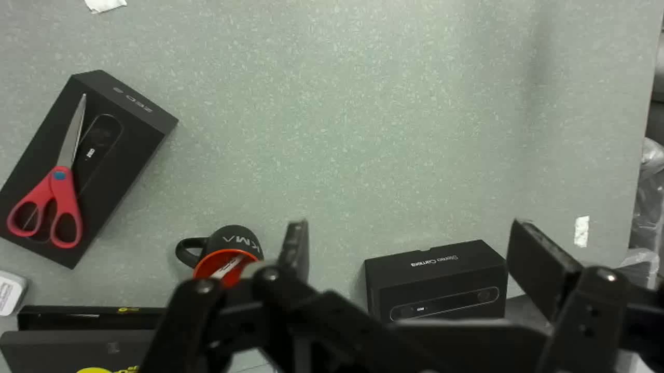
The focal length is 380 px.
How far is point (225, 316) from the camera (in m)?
0.11
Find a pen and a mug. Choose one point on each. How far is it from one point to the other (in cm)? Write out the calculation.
Pen: pixel (228, 265), depth: about 49.9 cm
Mug: pixel (232, 240), depth: about 48.1 cm
Gap across the image: about 3.7 cm
Depth gap = 49.9 - 48.1 = 1.8 cm
Distance = sqrt(gap across the image^2 + depth gap^2) = sqrt(3.7^2 + 1.8^2) = 4.1 cm
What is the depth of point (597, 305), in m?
0.09
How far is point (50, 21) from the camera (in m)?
0.42
